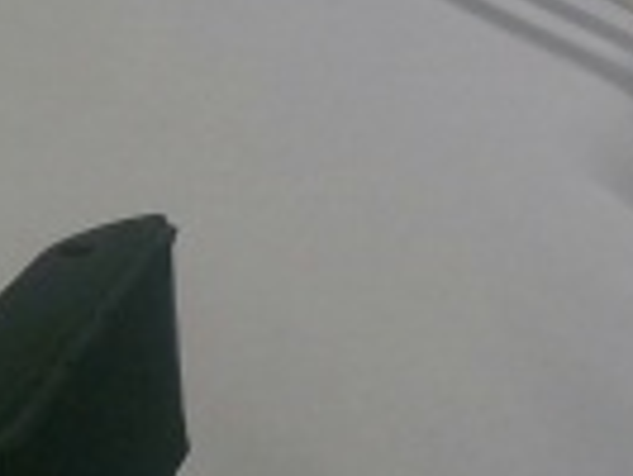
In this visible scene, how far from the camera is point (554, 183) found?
225mm

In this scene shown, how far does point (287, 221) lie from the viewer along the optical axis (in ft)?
0.708

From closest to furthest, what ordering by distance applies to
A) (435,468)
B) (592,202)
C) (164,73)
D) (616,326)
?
(435,468) < (616,326) < (592,202) < (164,73)

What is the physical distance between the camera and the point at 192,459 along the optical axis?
0.179m

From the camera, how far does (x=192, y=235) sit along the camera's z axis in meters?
0.213

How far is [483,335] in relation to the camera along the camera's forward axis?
0.647ft

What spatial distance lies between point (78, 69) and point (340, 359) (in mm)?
102

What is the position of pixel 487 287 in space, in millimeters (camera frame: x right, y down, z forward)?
(35, 10, 205)

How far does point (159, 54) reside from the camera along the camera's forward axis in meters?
0.251

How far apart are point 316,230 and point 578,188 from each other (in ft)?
0.195

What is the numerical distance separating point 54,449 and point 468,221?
15.3 cm

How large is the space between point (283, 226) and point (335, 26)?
0.069m

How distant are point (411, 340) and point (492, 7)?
0.111m

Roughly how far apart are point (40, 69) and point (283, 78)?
5.6cm

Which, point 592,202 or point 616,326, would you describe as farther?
point 592,202

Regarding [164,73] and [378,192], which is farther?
[164,73]

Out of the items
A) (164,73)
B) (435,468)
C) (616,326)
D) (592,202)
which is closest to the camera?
(435,468)

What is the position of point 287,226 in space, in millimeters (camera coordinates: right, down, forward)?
(-5, -2, 215)

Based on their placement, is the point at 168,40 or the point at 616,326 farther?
the point at 168,40

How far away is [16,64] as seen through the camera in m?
0.248

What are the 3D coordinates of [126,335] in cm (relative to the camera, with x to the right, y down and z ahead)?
(-1.5, 0.8, 8.5)

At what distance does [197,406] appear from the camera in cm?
18.6

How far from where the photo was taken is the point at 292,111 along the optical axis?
0.238 meters
